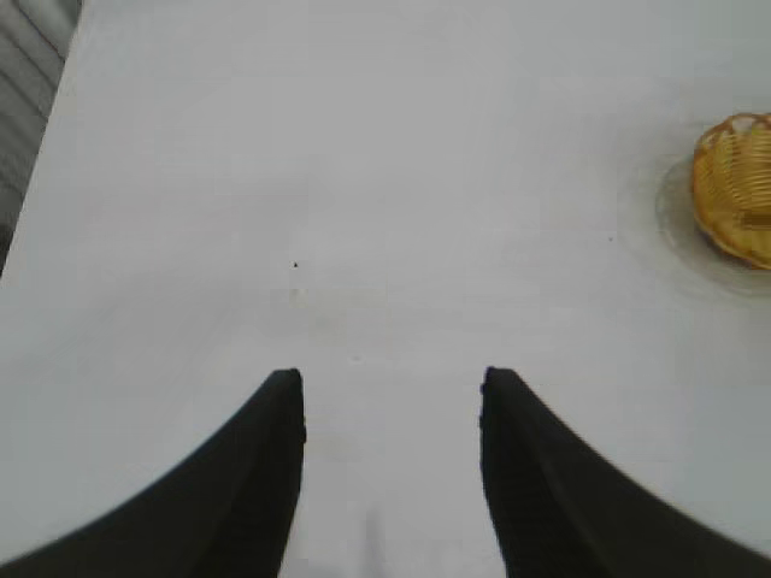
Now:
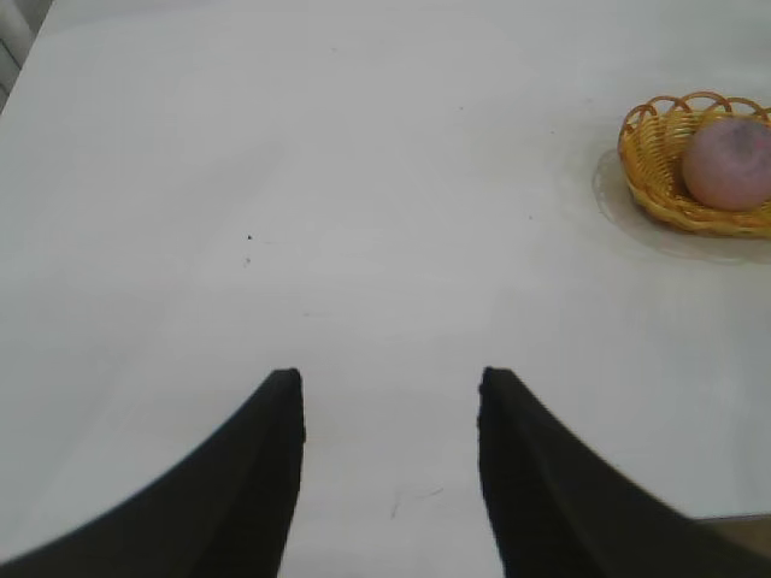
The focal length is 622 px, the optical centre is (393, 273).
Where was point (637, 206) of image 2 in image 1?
[703, 235]
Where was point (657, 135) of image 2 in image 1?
[732, 155]
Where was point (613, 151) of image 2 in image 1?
[682, 166]
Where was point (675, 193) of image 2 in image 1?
[746, 221]
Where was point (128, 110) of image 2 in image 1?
[172, 112]
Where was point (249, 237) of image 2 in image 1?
[295, 265]
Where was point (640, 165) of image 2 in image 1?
[710, 192]
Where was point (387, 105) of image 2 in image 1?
[437, 106]
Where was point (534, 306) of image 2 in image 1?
[583, 348]
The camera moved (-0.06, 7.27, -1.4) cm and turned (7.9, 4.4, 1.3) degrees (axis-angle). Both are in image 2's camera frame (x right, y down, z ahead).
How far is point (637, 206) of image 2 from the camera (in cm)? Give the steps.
Match in image 1: (703, 235)
Lens distortion: small
With the camera's turn undone = (703, 235) rotated by (-7.9, -4.4, -1.3) degrees = (646, 314)
Disparity in y = 314 - 206 = 108 px
Pixels from centre = 314 - 273 = 41 px
Depth = (focal length * move down - pixels from centre * move ahead) / disparity = (622 * 7.27 - 41 * (-1.4)) / 108 = (4521.94 - (-57.4)) / 108 = 4579.34 / 108 = 42.4 cm
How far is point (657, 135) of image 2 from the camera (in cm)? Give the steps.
Match in image 1: (732, 155)
Lens distortion: small
With the camera's turn undone = (732, 155) rotated by (-7.9, -4.4, -1.3) degrees = (666, 238)
Disparity in y = 238 - 135 = 103 px
Pixels from centre = 238 - 273 = -35 px
Depth = (focal length * move down - pixels from centre * move ahead) / disparity = (622 * 7.27 - (-35) * (-1.4)) / 103 = (4521.94 - 49) / 103 = 4472.94 / 103 = 43.4 cm
